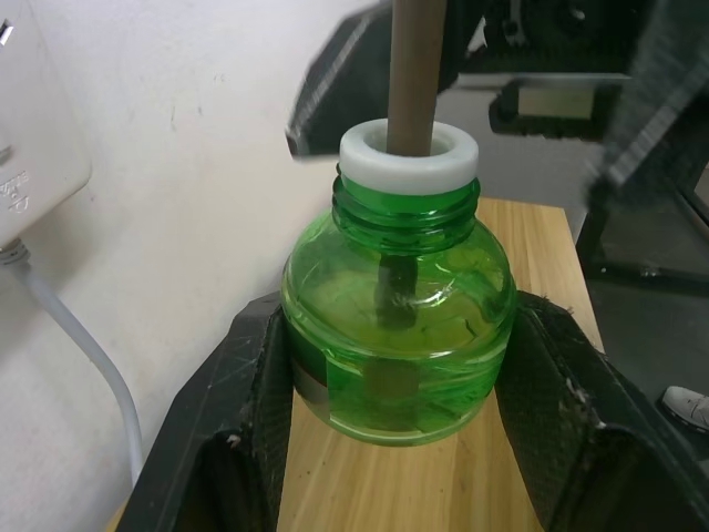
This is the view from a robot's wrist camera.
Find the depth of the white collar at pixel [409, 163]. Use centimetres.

Roughly 6.1 centimetres.

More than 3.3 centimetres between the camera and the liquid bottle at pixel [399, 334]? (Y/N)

Y

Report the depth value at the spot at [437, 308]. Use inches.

Maybe 2.8 inches.

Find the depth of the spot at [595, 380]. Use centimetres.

Looks like 6.2 centimetres.

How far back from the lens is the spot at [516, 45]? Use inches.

4.3 inches, roughly.

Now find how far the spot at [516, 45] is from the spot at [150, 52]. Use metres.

Roughly 0.219 metres.

